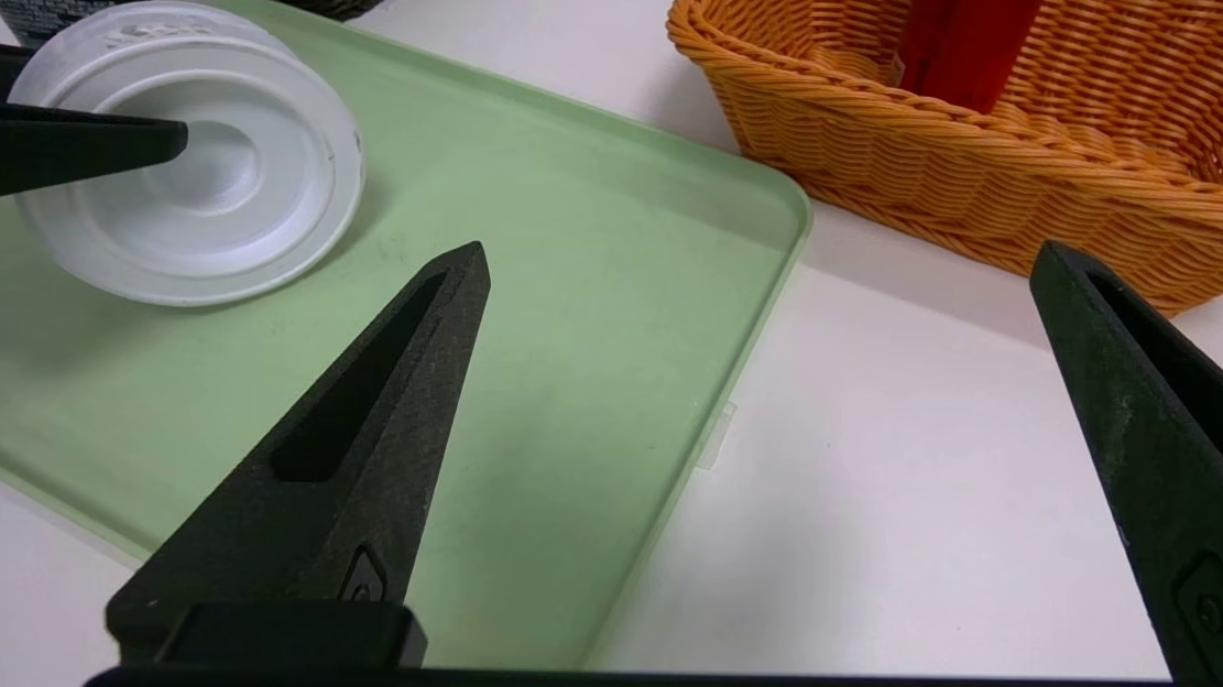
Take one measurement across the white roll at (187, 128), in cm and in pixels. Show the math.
Physical size ≈ 11.0 cm
Edges: (180, 2), (197, 306)
Size in pixels = √((197 − 180)² + (306 − 2)²) = 304 px
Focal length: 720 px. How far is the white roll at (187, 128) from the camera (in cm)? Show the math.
Distance from the camera = focal length × physical size ÷ size in pixels = 720 × 11.0 ÷ 304 = 26.1 cm
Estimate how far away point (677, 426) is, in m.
0.269
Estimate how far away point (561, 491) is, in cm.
24.9
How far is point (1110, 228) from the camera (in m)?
0.281
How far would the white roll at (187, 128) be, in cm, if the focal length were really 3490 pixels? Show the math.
Distance from the camera = focal length × physical size ÷ size in pixels = 3490 × 11.0 ÷ 304 = 126.3 cm
